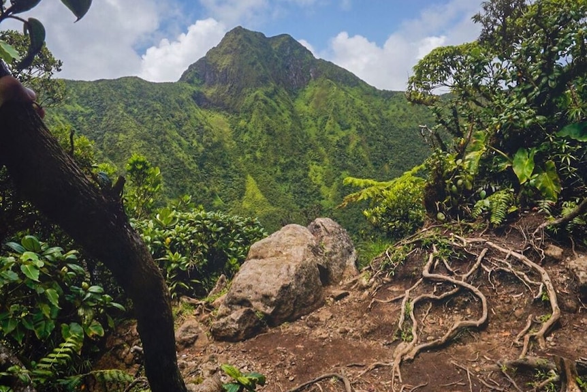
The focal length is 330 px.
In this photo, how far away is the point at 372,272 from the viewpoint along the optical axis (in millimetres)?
6523

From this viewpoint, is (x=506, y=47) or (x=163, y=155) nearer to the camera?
(x=506, y=47)

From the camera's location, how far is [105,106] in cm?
7369

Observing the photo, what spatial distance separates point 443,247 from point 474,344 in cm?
182

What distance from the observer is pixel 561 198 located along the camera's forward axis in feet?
18.1

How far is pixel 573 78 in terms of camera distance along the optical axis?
5773 millimetres

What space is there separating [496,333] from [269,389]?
3087 millimetres

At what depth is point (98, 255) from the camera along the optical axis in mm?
1855

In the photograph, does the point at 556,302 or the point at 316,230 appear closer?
the point at 556,302

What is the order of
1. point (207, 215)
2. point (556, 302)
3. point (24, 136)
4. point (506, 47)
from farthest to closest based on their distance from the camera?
point (506, 47) > point (207, 215) > point (556, 302) > point (24, 136)

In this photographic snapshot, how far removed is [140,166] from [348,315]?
20.5 ft

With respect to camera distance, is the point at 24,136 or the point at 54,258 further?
the point at 54,258

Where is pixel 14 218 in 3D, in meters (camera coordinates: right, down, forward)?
(-3.23, 0.26, 3.83)

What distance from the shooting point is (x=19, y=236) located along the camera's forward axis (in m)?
4.56

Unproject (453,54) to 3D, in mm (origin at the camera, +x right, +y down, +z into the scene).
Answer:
(5364, -4715, 11062)

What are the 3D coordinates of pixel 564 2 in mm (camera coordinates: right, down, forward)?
(6666, -4751, 8125)

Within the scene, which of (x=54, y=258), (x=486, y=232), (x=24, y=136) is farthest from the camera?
(x=486, y=232)

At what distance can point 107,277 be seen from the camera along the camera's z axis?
535 cm

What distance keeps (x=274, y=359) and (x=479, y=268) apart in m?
3.48

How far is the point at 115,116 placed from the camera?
228 feet

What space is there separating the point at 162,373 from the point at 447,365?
133 inches

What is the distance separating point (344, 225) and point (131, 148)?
44473mm

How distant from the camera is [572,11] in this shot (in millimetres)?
5809
